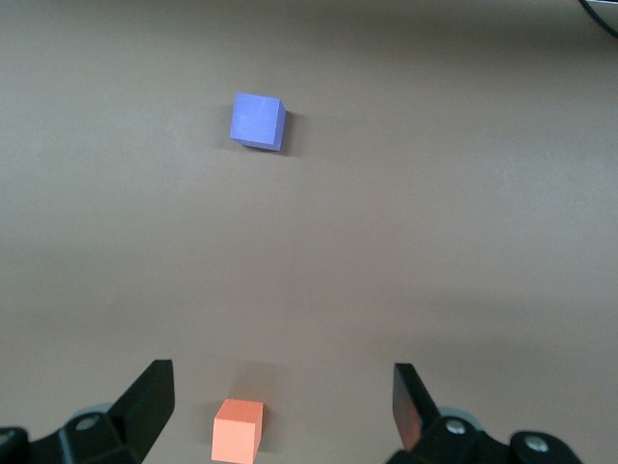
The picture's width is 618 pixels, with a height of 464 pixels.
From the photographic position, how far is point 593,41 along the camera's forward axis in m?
0.509

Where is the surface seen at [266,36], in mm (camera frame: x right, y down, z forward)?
(-65, -283, 534)

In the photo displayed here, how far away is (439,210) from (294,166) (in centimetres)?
21.9

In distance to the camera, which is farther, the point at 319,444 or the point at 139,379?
the point at 319,444

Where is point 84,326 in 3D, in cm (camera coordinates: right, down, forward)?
(-36.0, 14.7, 58.8)

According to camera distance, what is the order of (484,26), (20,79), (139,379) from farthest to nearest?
(20,79)
(484,26)
(139,379)

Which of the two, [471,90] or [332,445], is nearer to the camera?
[471,90]

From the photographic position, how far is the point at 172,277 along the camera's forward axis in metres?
0.572

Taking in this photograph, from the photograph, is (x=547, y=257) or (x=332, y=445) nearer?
(x=547, y=257)

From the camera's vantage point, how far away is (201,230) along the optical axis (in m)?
0.563

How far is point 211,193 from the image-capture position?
0.558 m

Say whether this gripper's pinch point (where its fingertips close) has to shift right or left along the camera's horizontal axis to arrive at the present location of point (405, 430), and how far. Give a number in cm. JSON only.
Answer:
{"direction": "right", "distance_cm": 4.3}

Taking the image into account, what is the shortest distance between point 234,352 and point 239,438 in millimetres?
119

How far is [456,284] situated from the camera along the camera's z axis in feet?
1.795

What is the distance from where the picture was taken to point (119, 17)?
0.544 metres

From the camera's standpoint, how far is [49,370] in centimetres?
59.8

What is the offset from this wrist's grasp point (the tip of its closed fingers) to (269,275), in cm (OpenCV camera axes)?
(-5.2, 0.3, 39.9)

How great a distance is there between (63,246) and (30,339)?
16.5 cm

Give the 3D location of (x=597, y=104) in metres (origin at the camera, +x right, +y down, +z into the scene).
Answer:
(0.398, -0.179, 0.515)

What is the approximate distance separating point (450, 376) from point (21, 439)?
0.559 m

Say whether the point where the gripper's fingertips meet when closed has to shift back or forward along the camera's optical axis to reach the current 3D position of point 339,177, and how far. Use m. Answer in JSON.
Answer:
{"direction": "forward", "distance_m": 0.381}

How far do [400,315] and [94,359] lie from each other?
0.487 m

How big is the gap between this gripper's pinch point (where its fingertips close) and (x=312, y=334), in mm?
414

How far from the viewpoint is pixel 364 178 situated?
54.2 cm

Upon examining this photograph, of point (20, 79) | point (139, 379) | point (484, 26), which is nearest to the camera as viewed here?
point (139, 379)

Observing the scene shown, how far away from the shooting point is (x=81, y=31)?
549 mm

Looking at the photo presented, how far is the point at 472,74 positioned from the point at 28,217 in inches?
27.54
